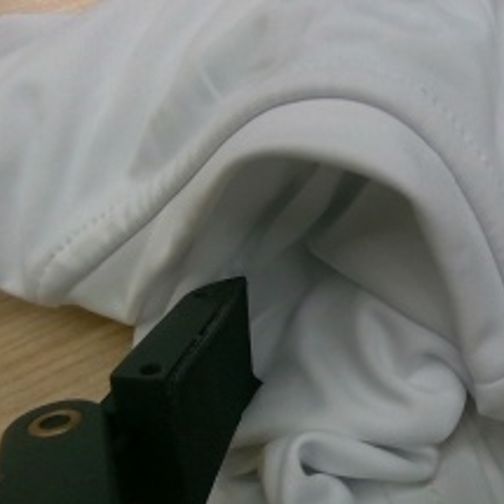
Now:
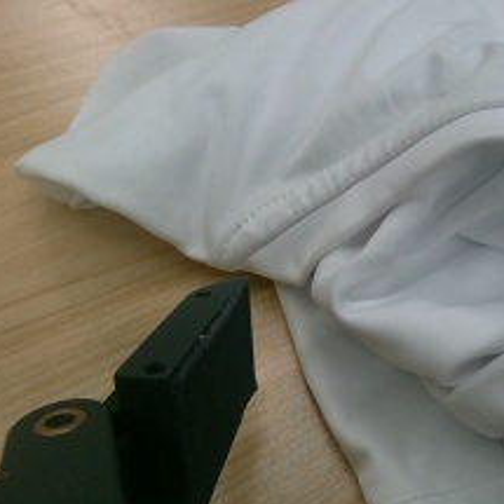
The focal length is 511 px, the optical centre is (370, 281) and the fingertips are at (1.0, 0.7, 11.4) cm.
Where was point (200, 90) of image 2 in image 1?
[8, 90]
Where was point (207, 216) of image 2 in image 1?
[22, 244]
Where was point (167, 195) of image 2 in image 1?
out of view
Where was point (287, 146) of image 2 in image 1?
[116, 152]
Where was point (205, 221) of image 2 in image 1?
[20, 249]
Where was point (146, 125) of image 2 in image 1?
out of view
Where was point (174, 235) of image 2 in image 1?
out of view
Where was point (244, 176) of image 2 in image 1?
[70, 192]
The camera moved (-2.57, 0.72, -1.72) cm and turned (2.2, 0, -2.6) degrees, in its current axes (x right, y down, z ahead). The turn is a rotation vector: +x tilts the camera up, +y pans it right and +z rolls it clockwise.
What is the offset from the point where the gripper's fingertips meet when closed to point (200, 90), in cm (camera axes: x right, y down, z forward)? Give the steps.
Match in image 1: (8, 90)
Lens distortion: small
Corrected for the turn = (8, 90) rotated by (-2.2, 0, 2.6) degrees = (22, 96)
Disparity in x = 22 − 200 = -178 px
Pixels from centre = 22 − 370 = -348 px
Depth = (focal length × move right − pixels from centre × move ahead) / disparity = (511 × (-2.57) − (-348) × (-1.72)) / (-178) = (-1313.27 − 598.56) / (-178) = -1911.83 / (-178) = 10.7 cm
Right of the camera = (x − centre x) × depth / focal length = (200 − 370) × 10.7 / 511 = -3.6 cm
Down from the camera = (y − centre y) × depth / focal length = (90 − 281) × 10.7 / 511 = -4.0 cm
From the fingertips = (right, down, depth) − fingertips = (-3.6, -4.0, 10.7) − (1.0, 0.7, 11.4) = (-4.6, -4.7, -0.7) cm
Would the fingertips close on that exact spot? no
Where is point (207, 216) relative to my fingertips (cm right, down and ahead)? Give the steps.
Match in image 1: (22, 244)
Lens distortion: small
Corrected for the turn = (22, 244) rotated by (-2.2, 0, 2.6) degrees = (25, 248)
Disparity in x = 25 − 207 = -182 px
Pixels from centre = 25 − 370 = -345 px
Depth = (focal length × move right − pixels from centre × move ahead) / disparity = (511 × (-2.57) − (-345) × (-1.72)) / (-182) = (-1313.27 − 593.4) / (-182) = -1906.67 / (-182) = 10.5 cm
Right of the camera = (x − centre x) × depth / focal length = (207 − 370) × 10.5 / 511 = -3.3 cm
Down from the camera = (y − centre y) × depth / focal length = (216 − 281) × 10.5 / 511 = -1.3 cm
From the fingertips = (right, down, depth) − fingertips = (-3.3, -1.3, 10.5) − (1.0, 0.7, 11.4) = (-4.3, -2.0, -0.9) cm
Would the fingertips close on that exact spot? no
